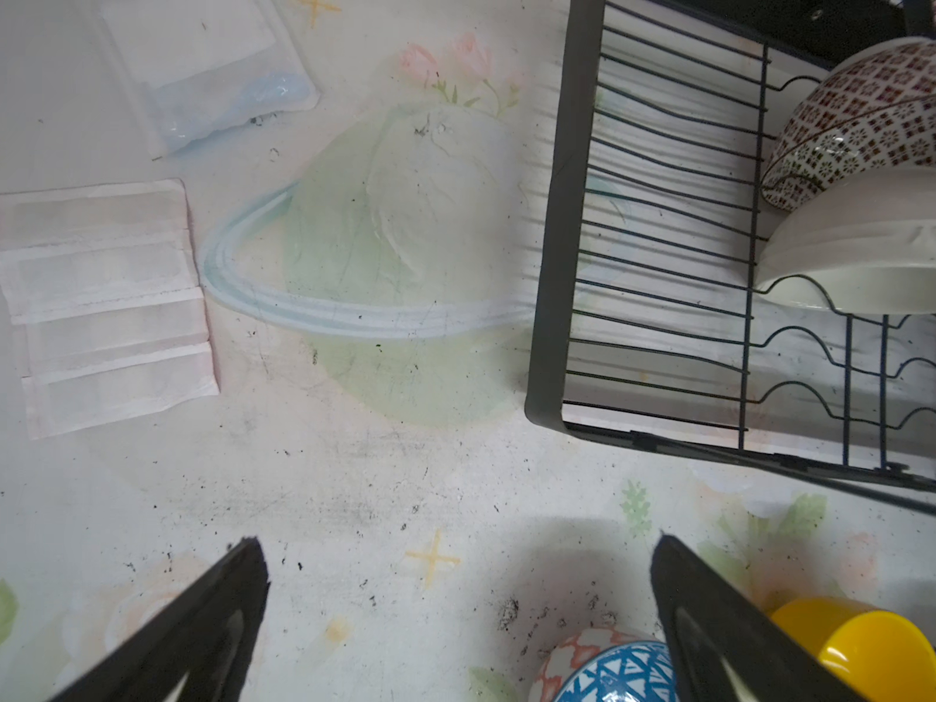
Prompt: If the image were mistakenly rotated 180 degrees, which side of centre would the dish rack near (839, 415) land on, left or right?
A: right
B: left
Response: B

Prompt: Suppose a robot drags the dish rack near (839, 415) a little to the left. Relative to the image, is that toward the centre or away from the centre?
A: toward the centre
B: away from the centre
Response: A

